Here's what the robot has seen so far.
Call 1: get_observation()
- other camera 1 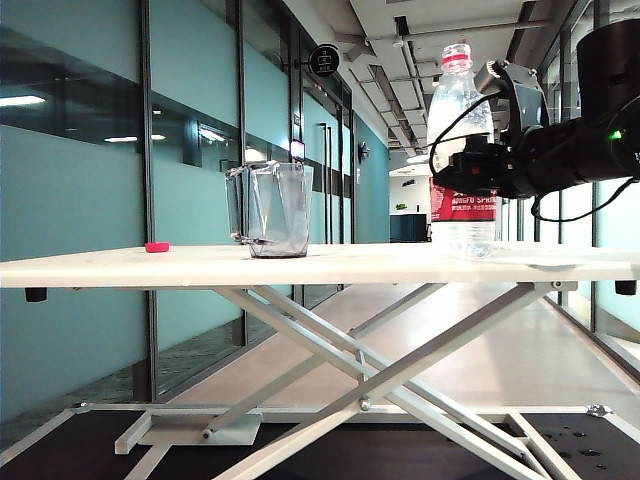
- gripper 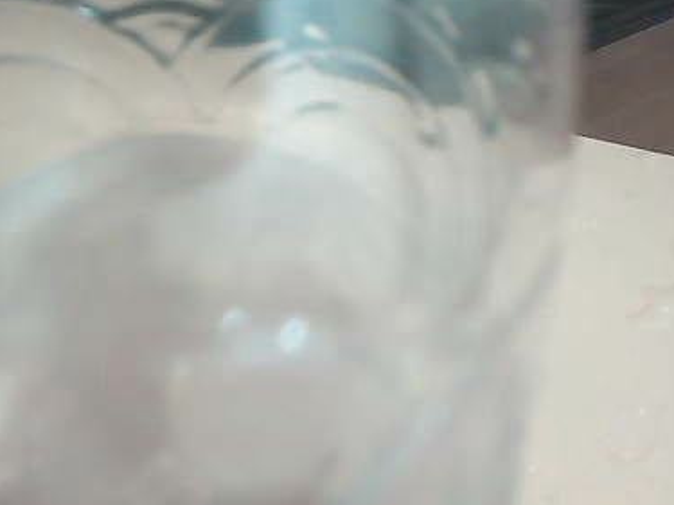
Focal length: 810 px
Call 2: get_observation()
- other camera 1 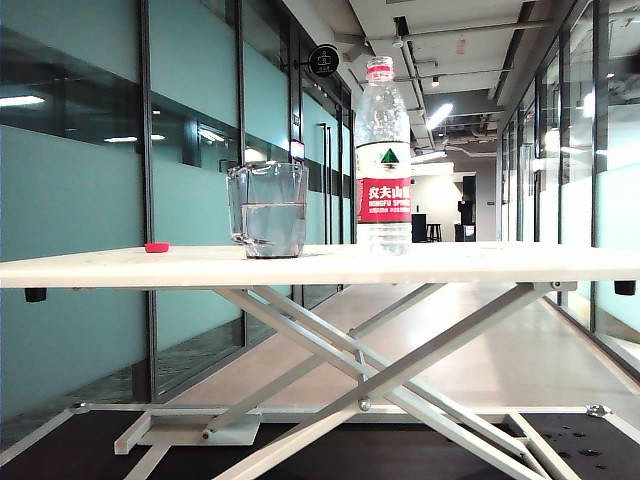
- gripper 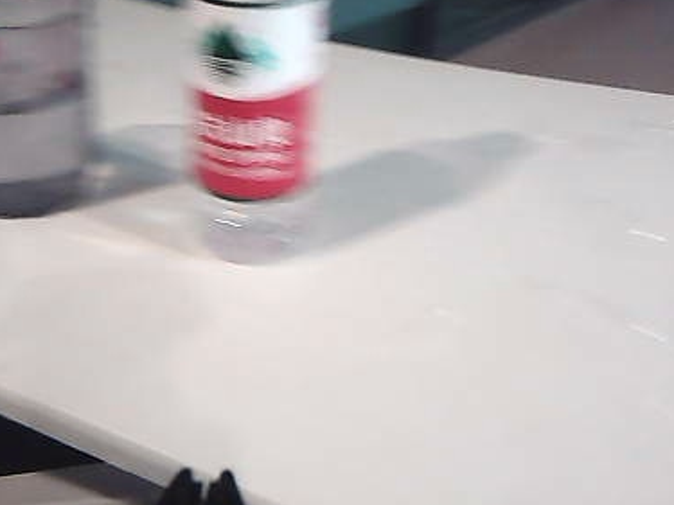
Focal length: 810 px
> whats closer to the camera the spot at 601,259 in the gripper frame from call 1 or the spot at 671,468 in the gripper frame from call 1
The spot at 671,468 in the gripper frame from call 1
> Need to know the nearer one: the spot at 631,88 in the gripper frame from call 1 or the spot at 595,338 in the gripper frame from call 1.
The spot at 595,338 in the gripper frame from call 1
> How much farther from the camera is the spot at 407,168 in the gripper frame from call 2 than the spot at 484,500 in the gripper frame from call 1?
0.264 meters
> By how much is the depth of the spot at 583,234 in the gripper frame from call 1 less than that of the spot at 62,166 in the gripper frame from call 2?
0.087 meters
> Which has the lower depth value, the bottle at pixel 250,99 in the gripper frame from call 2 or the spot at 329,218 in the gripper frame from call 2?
The bottle at pixel 250,99 in the gripper frame from call 2
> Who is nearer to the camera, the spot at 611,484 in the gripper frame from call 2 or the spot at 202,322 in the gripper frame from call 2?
The spot at 611,484 in the gripper frame from call 2
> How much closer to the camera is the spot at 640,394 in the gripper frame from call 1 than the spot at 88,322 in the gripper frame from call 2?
0.096 meters
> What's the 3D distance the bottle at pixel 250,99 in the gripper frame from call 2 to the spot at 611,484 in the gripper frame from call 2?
Roughly 0.193 meters
